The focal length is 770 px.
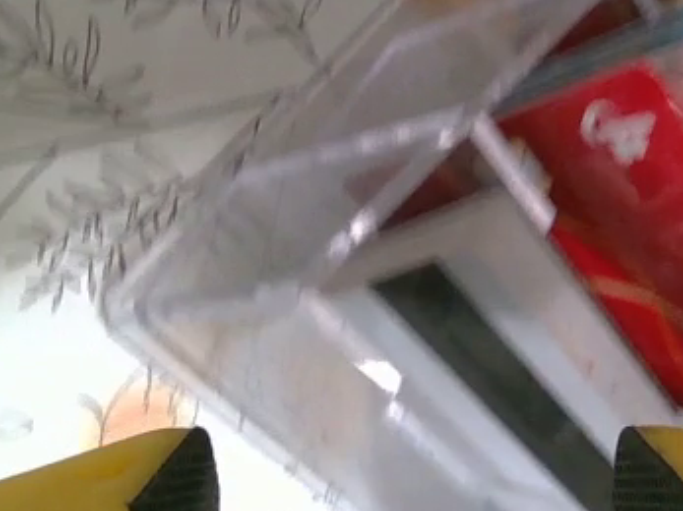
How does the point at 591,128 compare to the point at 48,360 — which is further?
the point at 48,360

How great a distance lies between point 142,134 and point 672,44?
0.09m

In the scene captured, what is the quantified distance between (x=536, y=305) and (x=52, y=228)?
77mm

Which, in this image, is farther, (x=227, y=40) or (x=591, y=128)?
(x=227, y=40)

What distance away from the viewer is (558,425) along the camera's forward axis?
0.12 m

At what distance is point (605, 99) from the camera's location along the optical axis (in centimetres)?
10.3

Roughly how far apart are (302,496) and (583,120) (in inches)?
3.74

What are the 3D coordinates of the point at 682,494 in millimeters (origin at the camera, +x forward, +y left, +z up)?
(72, -32, -22)

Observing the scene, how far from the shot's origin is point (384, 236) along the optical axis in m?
0.11

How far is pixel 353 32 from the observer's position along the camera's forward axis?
0.485 feet

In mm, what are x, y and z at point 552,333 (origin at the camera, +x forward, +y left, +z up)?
(118, -33, -12)

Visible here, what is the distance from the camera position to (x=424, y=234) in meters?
0.11

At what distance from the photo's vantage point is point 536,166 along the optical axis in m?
0.11

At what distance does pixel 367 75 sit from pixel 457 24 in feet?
0.06

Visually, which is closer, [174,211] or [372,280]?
[372,280]

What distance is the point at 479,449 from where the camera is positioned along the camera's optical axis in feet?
0.42

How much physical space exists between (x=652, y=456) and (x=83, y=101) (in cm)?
9.9

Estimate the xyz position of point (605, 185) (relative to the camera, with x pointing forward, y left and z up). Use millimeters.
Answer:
(113, -40, 11)

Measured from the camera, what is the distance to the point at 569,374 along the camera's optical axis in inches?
4.79

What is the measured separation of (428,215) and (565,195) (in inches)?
0.92

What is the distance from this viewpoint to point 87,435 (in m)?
0.14
